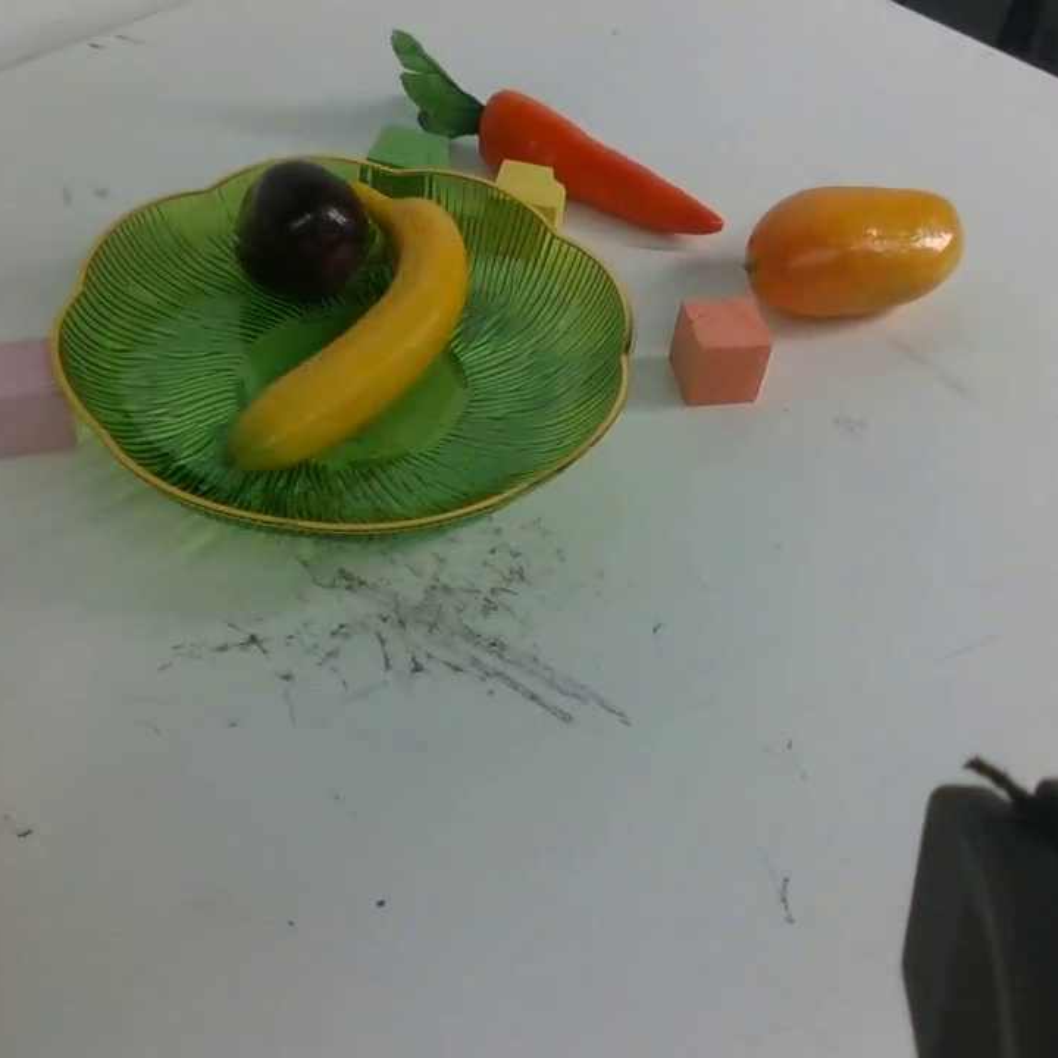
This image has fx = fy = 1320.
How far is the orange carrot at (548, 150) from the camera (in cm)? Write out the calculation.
Physical span ≈ 19.0 cm
Edge pixels: (402, 76), (708, 233)
Apparent span = √((708 − 402)² + (233 − 76)²) = 344 px
Depth = focal length × physical span / apparent span = 1320 × 19.0 / 344 = 72.9 cm
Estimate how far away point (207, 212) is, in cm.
62.9
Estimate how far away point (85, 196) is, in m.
0.693
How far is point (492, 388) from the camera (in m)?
0.606
